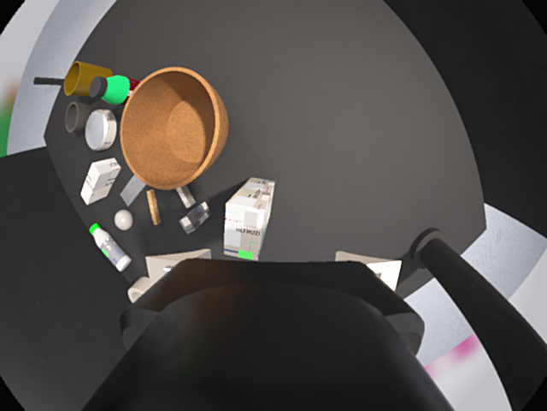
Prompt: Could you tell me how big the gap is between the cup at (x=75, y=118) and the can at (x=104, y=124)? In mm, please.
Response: approximately 11 mm

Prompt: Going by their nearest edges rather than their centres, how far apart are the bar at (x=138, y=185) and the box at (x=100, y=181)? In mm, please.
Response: approximately 36 mm

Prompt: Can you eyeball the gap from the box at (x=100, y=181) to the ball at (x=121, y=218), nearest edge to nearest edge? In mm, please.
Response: approximately 61 mm

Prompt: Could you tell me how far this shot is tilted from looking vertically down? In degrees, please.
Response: approximately 19°

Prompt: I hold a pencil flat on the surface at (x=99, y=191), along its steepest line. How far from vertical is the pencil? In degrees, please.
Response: approximately 0°

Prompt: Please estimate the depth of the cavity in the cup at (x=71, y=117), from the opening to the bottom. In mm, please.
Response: approximately 46 mm

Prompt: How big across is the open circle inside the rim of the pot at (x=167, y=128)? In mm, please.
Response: approximately 148 mm

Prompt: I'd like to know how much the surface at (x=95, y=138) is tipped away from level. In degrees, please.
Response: approximately 0°

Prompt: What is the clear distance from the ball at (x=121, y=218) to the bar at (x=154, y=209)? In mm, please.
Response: approximately 58 mm

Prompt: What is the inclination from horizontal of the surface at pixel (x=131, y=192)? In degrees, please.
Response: approximately 1°

